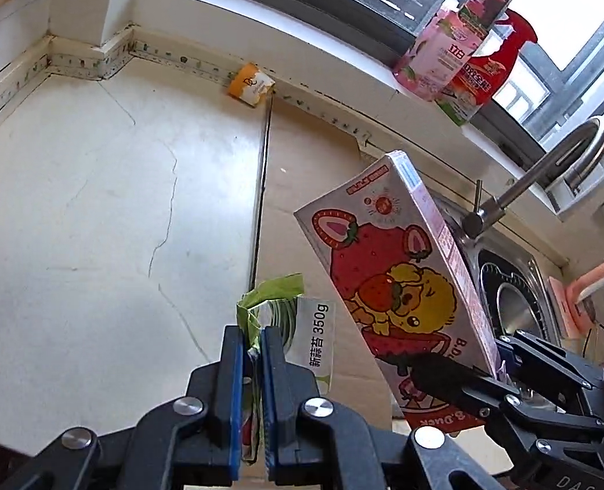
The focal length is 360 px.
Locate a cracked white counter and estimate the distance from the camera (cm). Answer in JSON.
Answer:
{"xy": [60, 215], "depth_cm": 26.5}

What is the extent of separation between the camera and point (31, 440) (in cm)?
16.3

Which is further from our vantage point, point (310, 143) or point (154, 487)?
point (310, 143)

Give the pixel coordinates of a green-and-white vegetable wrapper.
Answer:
(306, 328)

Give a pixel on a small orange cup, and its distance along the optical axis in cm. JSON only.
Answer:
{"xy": [250, 84], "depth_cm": 47.1}

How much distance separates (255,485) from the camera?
22.7cm

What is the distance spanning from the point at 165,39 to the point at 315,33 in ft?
0.827

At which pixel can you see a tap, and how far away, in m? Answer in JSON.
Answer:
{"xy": [524, 185], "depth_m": 0.553}

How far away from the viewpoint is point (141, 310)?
26.2 cm

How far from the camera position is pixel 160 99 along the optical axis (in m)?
0.420

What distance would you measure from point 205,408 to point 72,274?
0.237 metres

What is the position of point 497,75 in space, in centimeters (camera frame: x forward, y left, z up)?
(54.3, -37.9, 31.1)

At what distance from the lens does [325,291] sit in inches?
14.25

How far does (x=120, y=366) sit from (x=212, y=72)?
45.7cm

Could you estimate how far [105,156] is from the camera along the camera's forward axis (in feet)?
1.068

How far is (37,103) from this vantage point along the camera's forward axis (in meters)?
0.315

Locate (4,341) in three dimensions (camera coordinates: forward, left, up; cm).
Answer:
(18.7, 21.3, -7.2)

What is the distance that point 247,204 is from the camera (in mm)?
386

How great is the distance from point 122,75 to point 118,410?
1.415ft

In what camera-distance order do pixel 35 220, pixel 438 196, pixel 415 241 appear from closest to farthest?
pixel 415 241 → pixel 35 220 → pixel 438 196

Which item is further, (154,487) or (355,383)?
(355,383)
